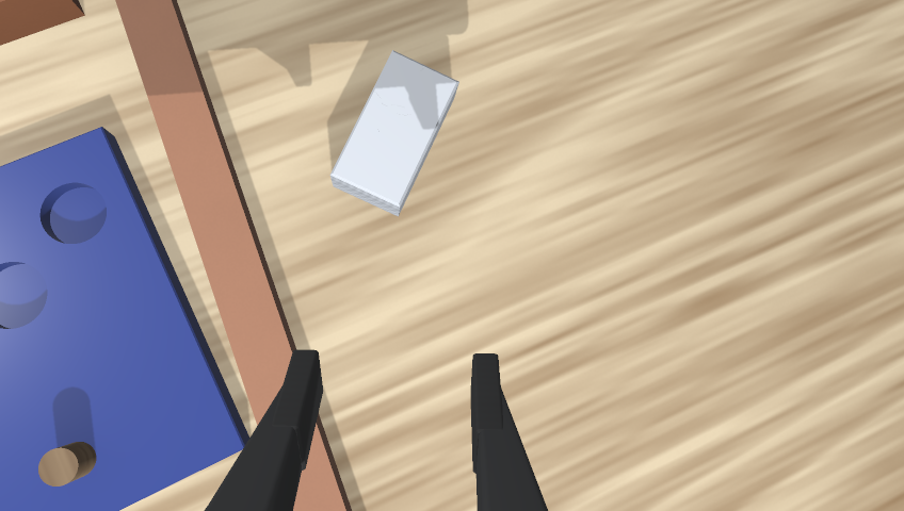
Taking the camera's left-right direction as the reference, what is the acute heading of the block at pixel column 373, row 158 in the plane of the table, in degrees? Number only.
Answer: 66
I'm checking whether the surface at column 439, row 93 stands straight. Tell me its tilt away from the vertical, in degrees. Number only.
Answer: 90
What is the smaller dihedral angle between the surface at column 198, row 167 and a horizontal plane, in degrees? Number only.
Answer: 0
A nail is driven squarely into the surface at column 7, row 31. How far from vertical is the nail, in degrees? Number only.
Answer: 90
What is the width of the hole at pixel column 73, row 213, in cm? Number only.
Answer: 2.0
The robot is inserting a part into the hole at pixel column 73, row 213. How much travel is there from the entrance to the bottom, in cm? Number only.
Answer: 0.6
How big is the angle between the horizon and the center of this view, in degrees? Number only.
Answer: 80
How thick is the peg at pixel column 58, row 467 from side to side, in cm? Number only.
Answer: 1.1
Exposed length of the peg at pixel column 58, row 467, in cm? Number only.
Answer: 1.2
